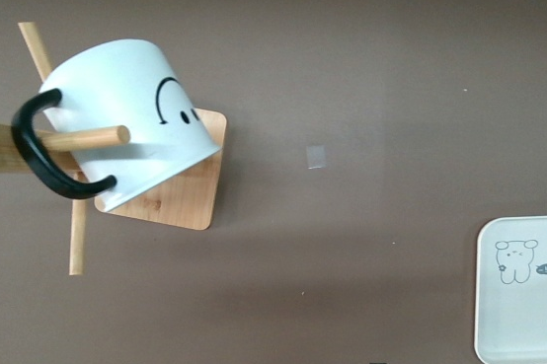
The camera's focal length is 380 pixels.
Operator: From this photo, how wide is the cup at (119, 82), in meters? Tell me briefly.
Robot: A gripper closing on the cup at (119, 82) needs an opening of about 0.104 m.
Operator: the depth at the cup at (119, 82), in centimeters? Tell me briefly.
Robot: The distance between the lens and the cup at (119, 82) is 22.5 cm.
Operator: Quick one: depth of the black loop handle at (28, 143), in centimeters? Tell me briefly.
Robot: Looking through the camera, the black loop handle at (28, 143) is about 20.0 cm away.
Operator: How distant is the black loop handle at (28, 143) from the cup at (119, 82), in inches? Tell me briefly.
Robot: distance from the cup at (119, 82) to the black loop handle at (28, 143) is roughly 2.4 in
